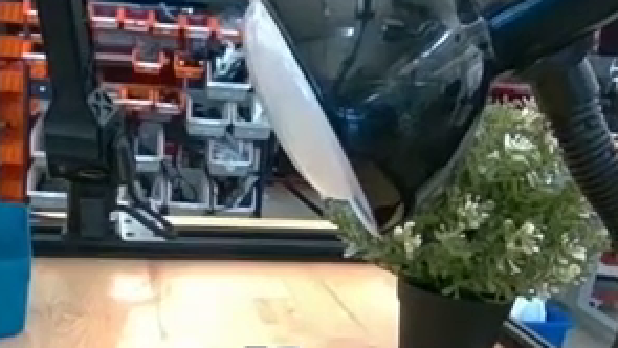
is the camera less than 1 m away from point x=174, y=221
Yes.
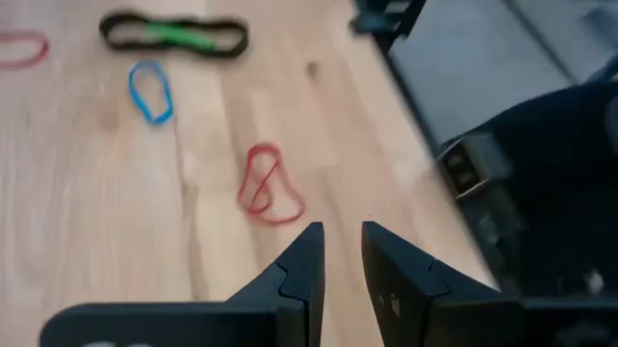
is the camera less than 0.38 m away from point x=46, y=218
Yes.
